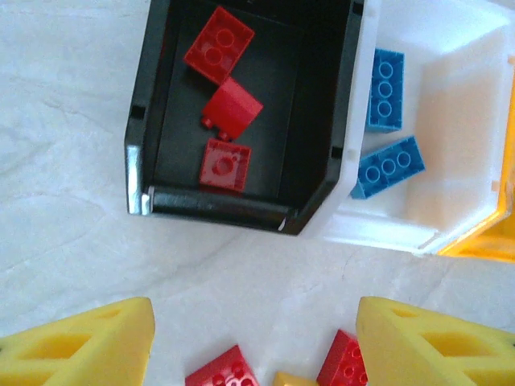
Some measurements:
Which lies at a greater distance from the gripper's fingertips, the black bin at pixel (295,66) or the white bin at pixel (456,43)? The white bin
Where is the white bin at pixel (456,43) vertically in the frame compared to the blue brick at pixel (390,165), up or down? Up
which direction should the gripper slide sideways so it gets farther from the blue brick at pixel (390,165)? Left
